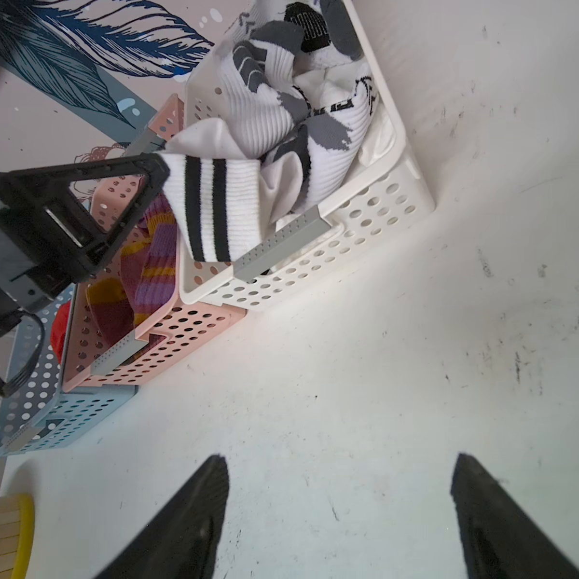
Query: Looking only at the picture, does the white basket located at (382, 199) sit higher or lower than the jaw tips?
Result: The white basket located at (382, 199) is higher in the picture.
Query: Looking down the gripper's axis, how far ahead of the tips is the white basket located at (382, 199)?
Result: About 0.156 m.
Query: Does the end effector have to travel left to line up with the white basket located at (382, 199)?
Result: No.
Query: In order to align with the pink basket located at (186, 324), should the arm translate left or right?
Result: Going by the photo, left.
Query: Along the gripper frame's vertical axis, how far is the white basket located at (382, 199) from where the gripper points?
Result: You'd move 0.039 m up.
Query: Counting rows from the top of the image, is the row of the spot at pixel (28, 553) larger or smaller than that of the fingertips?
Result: The row number is larger for the spot at pixel (28, 553).
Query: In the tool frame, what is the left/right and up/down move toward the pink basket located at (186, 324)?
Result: You'd move 0.148 m left and 0.083 m down.
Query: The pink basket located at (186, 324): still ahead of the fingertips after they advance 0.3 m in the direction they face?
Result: No.
